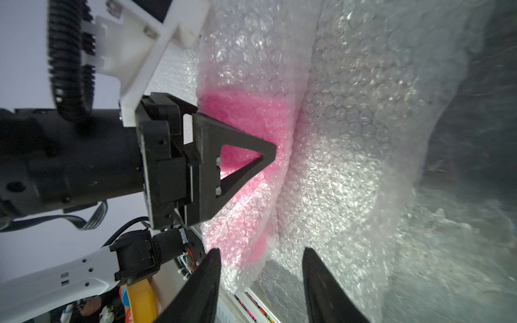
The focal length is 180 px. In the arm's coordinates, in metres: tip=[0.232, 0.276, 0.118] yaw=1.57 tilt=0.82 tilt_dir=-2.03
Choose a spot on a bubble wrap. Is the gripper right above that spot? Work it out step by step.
Bubble wrap: at (257, 41)
Spot straight below the gripper: (340, 203)
Gap right in the image ≈ -0.032 m
Gap up in the image ≈ 0.119 m
Image right, in the arm's axes = (cos(yaw), sin(yaw)) = (cos(1.57), sin(1.57)) = (0.001, 1.000)
Image up, in the arm's axes = (-sin(yaw), cos(yaw)) = (-1.000, 0.001)
Move = gap right · image right + gap up · image up = -0.032 · (0.001, 1.000) + 0.119 · (-1.000, 0.001) = (-0.119, -0.032) m
Target = tip + move = (0.232, 0.276) + (-0.119, -0.032) = (0.113, 0.244) m
Length of the move = √((-0.119)² + (-0.032)²) = 0.123 m
Lined up (within 0.02 m)? 0.123 ≥ 0.02, so no
